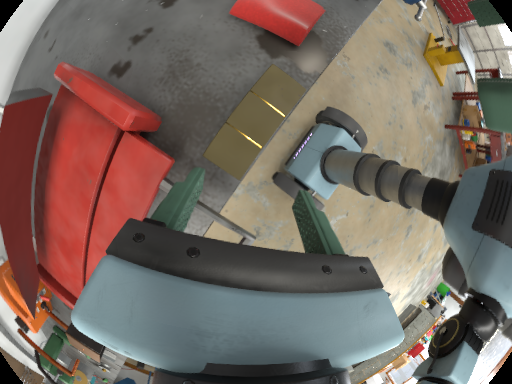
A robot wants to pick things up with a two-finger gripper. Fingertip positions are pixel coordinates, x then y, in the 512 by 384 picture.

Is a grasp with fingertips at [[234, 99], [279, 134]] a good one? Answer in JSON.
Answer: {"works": true}

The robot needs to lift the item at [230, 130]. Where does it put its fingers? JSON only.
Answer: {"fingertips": [[230, 101], [279, 137]]}

